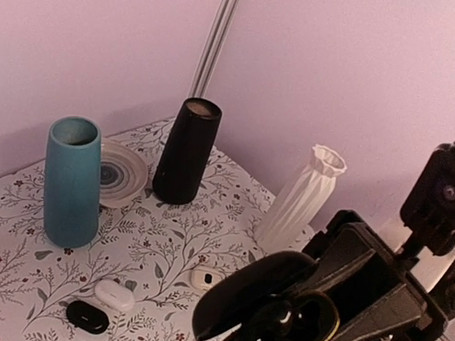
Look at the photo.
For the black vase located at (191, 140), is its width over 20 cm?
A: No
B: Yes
A: No
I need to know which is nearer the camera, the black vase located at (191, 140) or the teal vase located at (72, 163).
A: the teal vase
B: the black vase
A: the teal vase
